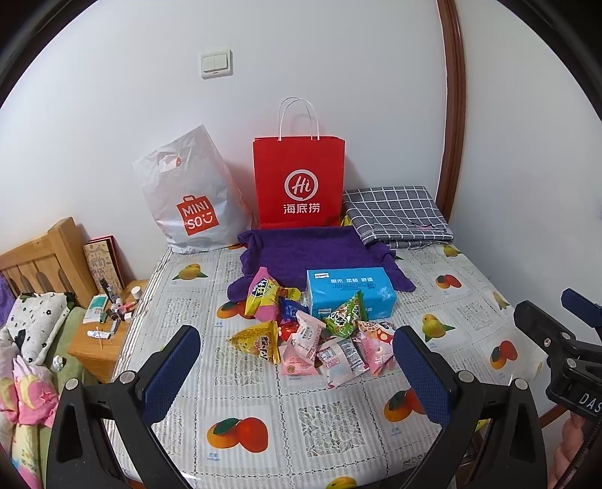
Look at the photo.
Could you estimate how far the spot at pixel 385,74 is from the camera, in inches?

It's roughly 19.8 inches from the lens.

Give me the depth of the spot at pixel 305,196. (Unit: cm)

It's 57.8 centimetres away.

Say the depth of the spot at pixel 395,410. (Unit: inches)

10.0 inches.

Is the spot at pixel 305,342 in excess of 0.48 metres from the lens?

No

